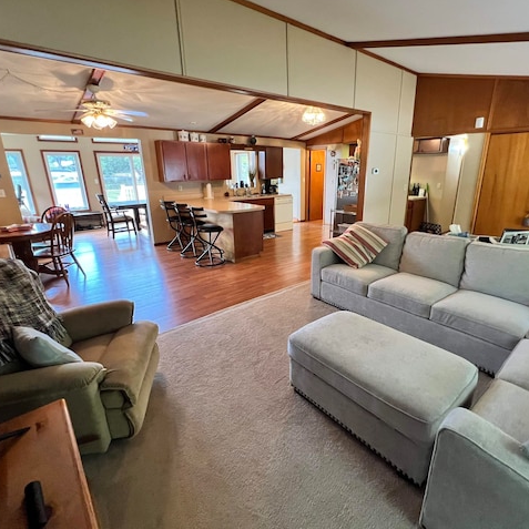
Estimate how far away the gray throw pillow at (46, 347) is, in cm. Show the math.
Edge pixels: (17, 326), (76, 363)
Real size ≈ 33.6 cm
Apparent size = √((76 - 17)² + (363 - 326)²) = 70 px
Focal length ≈ 290 px
Distance from the camera = focal length · real size / apparent size = 290 · 33.6 / 70 = 139.2 cm
